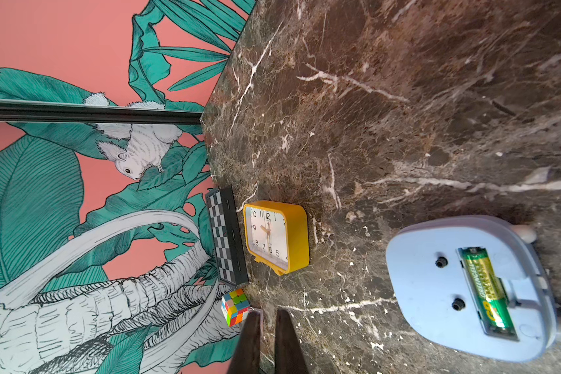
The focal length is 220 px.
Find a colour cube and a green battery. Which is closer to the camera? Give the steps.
Colour cube: at (235, 305), depth ≈ 57.0 cm
Green battery: at (491, 300), depth ≈ 15.0 cm
Comparison: 15.0 < 57.0
Answer: green battery
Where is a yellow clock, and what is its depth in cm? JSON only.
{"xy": [275, 222], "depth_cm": 37.8}
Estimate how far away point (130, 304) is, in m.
0.580
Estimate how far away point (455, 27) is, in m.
0.176
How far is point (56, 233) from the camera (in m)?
0.539
